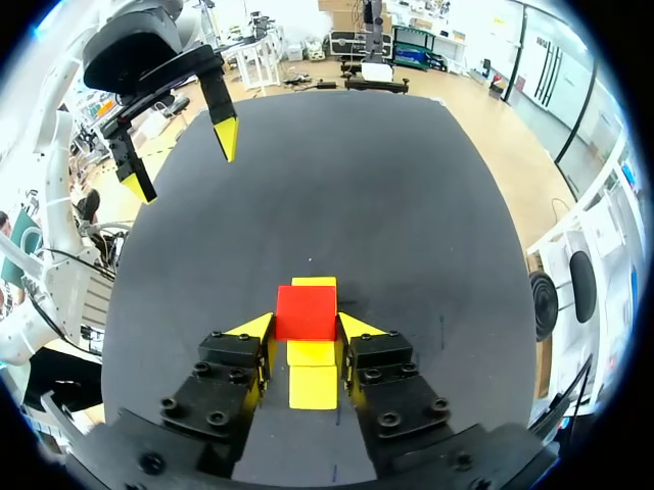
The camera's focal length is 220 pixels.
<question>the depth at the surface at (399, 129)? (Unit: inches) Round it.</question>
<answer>Somewhere near 14 inches.</answer>
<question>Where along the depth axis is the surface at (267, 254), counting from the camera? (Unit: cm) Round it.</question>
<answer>That's 26 centimetres.</answer>
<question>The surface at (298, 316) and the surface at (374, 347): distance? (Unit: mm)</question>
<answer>Somewhere around 48 millimetres.</answer>
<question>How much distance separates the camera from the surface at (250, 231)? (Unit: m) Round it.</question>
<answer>It's about 0.27 metres away.</answer>
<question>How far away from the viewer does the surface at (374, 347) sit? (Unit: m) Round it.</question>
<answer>I'd estimate 0.08 metres.</answer>
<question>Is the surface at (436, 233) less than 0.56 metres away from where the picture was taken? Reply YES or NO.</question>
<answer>YES.</answer>
